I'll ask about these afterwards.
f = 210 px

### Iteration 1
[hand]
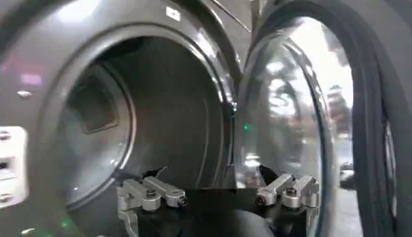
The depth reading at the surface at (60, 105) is 10.3 inches.
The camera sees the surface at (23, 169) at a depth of 9.1 inches.
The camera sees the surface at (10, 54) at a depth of 8.6 inches.
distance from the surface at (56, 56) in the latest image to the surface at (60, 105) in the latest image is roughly 2.3 inches

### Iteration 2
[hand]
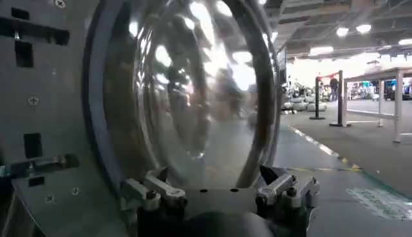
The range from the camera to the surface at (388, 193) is 44.5 inches.
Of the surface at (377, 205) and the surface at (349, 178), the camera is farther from the surface at (349, 178).
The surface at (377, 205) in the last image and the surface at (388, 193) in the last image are 7.1 inches apart.
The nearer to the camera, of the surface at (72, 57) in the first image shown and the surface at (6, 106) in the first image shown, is the surface at (6, 106) in the first image shown.
